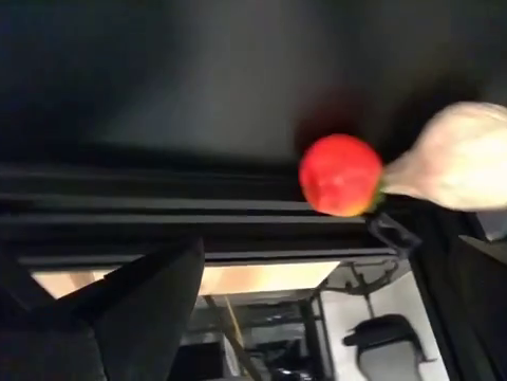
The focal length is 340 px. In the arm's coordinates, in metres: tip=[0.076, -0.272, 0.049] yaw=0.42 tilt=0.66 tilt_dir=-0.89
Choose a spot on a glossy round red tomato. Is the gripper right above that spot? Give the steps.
Glossy round red tomato: pixel (341, 164)
Going straight down, the gripper lands at: (295, 117)
Gap right in the picture ~ 0.013 m
Gap up in the picture ~ -0.005 m
Picture right, in the arm's axes = (cos(yaw), sin(yaw)) = (cos(0.42), sin(0.42)) = (0.913, 0.408)
Picture up, in the arm's axes = (-sin(yaw), cos(yaw)) = (-0.408, 0.913)
Move = gap right * picture right + gap up * picture up = 0.013 * (0.913, 0.408) + (-0.005) * (-0.408, 0.913) = (0.014, 0.001) m
Target = tip + move = (0.076, -0.272) + (0.014, 0.001) = (0.090, -0.271) m
Length of the move = sqrt(0.014**2 + 0.001**2) = 0.014 m
Lined up (within 0.02 m)? 0.014 < 0.02, so yes
